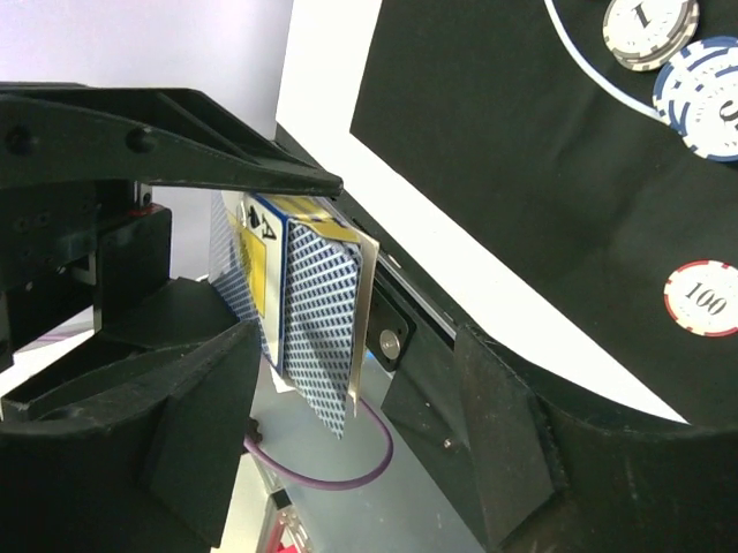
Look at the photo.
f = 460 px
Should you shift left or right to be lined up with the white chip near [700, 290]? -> Right
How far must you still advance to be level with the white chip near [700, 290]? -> 62 millimetres
